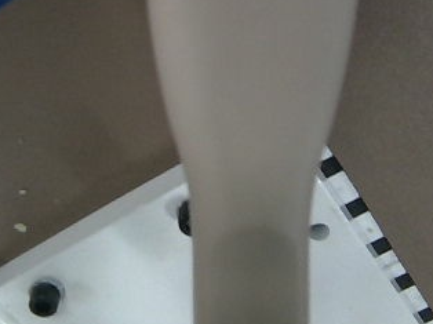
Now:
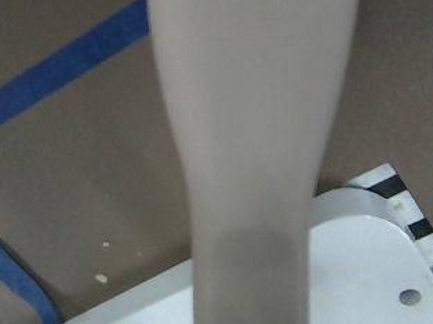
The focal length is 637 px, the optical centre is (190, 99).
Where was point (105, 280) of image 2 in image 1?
[24, 229]
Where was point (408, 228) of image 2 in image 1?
[319, 166]
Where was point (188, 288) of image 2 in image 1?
[103, 231]
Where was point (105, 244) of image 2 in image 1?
[22, 192]
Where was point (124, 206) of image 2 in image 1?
[40, 152]
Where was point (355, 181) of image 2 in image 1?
hidden
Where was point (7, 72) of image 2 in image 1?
out of view
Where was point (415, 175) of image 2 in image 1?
hidden
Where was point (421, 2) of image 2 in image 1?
out of view
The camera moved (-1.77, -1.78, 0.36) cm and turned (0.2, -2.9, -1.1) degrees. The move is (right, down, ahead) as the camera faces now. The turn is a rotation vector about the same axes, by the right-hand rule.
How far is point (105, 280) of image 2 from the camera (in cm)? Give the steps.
Match in image 1: (24, 229)
Lens distortion: small
With the camera's turn undone = (24, 229) rotated by (-0.2, 2.9, 1.1) degrees = (55, 227)
Parallax in y = 227 - 280 = -53 px
Pixels from centre = 227 - 99 = 128 px
Depth = (focal length · move down - pixels from centre · move ahead) / parallax = (637 · (-1.78) - 128 · 0.36) / (-53) = (-1133.86 - 46.08) / (-53) = -1179.94 / (-53) = 22.3 cm
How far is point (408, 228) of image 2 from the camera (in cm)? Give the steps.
Match in image 1: (319, 166)
Lens distortion: small
With the camera's turn undone = (319, 166) rotated by (-0.2, 2.9, 1.1) degrees = (352, 172)
Parallax in x = 352 - 408 = -56 px
Pixels from centre = 352 - 190 = 162 px
Depth = (focal length · move right - pixels from centre · move ahead) / parallax = (637 · (-1.77) - 162 · 0.36) / (-56) = (-1127.49 - 58.32) / (-56) = -1185.81 / (-56) = 21.2 cm
